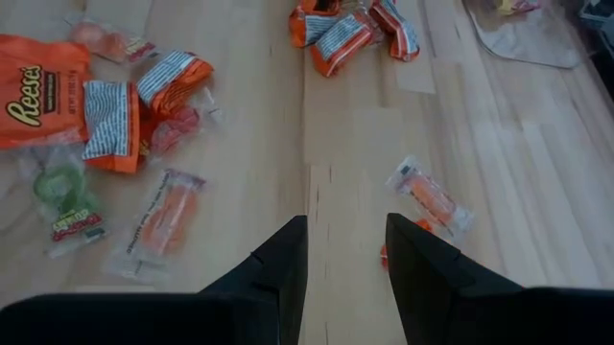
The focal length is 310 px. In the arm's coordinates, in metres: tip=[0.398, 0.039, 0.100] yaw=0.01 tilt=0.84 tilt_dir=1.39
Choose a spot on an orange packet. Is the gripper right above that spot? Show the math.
Orange packet: pixel (43, 67)
Where the gripper would land: (292, 274)
Gap right in the picture ≈ -0.178 m
Gap up in the picture ≈ 0.126 m
Picture right, in the arm's axes = (cos(yaw), sin(yaw)) = (cos(0.01), sin(0.01)) = (1.000, 0.010)
Picture up, in the arm's axes = (-sin(yaw), cos(yaw)) = (-0.010, 1.000)
Move = gap right × picture right + gap up × picture up = -0.178 × (1.000, 0.010) + 0.126 × (-0.010, 1.000) = (-0.179, 0.124) m
Target = tip + move = (0.398, 0.039) + (-0.179, 0.124) = (0.219, 0.163) m
Length of the move = √((-0.179)² + 0.124²) = 0.218 m
Lined up (within 0.02 m)? 0.218 ≥ 0.02, so no
